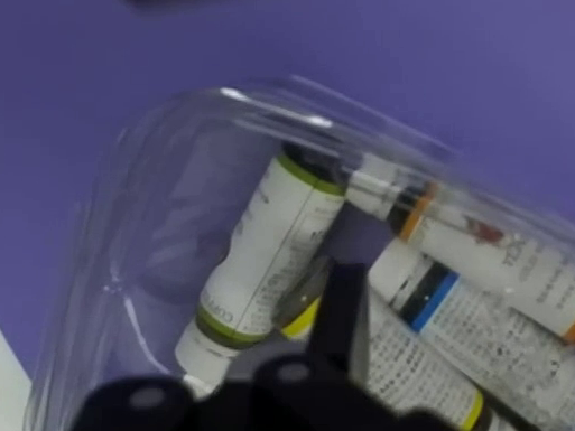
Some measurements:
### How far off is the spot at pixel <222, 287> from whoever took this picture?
Somewhere near 25.1 centimetres.

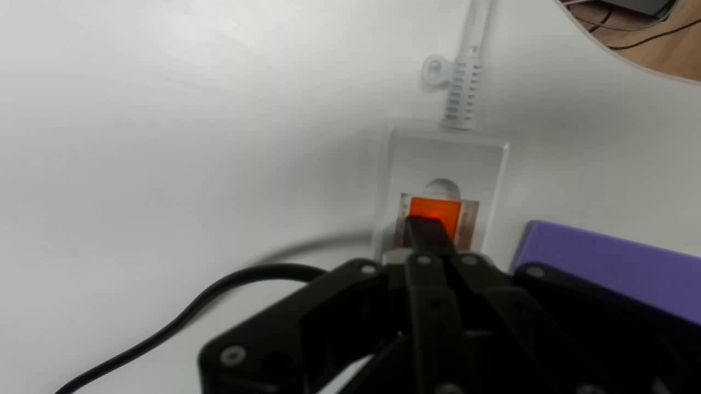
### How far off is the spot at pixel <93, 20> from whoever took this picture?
Somewhere near 18.8 centimetres.

